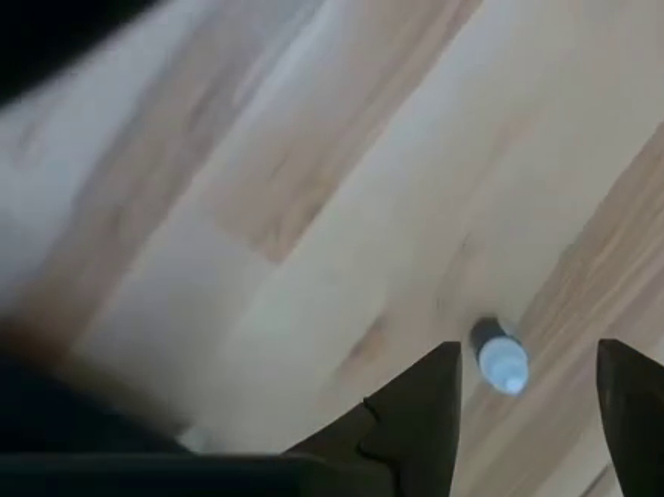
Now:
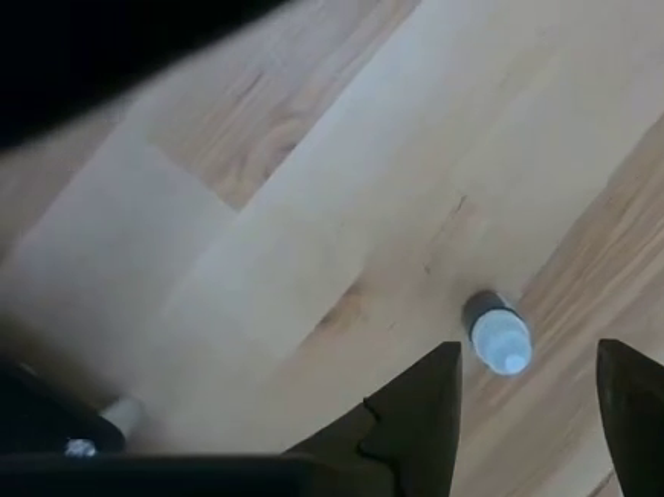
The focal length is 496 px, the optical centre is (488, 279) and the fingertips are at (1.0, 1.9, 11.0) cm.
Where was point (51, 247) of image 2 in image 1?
[127, 309]
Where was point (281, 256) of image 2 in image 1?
[315, 300]
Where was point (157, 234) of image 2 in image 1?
[212, 290]
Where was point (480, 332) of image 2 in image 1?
[486, 356]
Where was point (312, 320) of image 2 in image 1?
[344, 351]
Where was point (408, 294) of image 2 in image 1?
[423, 325]
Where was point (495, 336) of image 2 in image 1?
[498, 359]
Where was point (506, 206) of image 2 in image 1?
[502, 246]
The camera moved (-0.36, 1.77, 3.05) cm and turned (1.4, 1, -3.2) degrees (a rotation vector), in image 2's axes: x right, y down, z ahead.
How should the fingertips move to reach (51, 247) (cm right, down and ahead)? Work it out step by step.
In image 1: (127, 309)
Lens distortion: small
Corrected for the turn = (127, 309) rotated by (-1.4, -1, 3.2) degrees = (112, 301)
Shift in x = 112 - 51 = 61 px
Pixels from centre = 112 - 488 = -376 px
Depth = (focal length · move right - pixels from centre · move ahead) / shift = (496 · (-0.36) - (-376) · 3.05) / 61 = (-178.56 - (-1146.8)) / 61 = 968.24 / 61 = 15.9 cm
Right of the camera ≈ -14.2 cm
Down from the camera ≈ -1.0 cm
Offset = (right, down, depth) - fingertips = (-14.2, -1.0, 15.9) - (1.0, 1.9, 11.0) = (-15.2, -2.9, 4.9) cm
If I closed now, would that point be between the fingertips? no
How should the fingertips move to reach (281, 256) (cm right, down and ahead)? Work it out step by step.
In image 1: (315, 300)
Lens distortion: small
Corrected for the turn = (315, 300) rotated by (-1.4, -1, 3.2) degrees = (304, 302)
Shift in y = 302 - 256 = 46 px
Pixels from centre = 302 - 279 = 23 px
Depth = (focal length · move down - pixels from centre · move ahead) / shift = (496 · 1.77 - 23 · 3.05) / 46 = (877.92 - 70.15) / 46 = 807.77 / 46 = 17.6 cm
Right of the camera = (x - centre x) · depth / focal length = (281 - 488) · 17.6 / 496 = -7.3 cm
Down from the camera = (y - centre y) · depth / focal length = (256 - 279) · 17.6 / 496 = -0.8 cm
Offset = (right, down, depth) - fingertips = (-7.3, -0.8, 17.6) - (1.0, 1.9, 11.0) = (-8.3, -2.7, 6.6) cm
If I closed now, would that point be between the fingertips? no
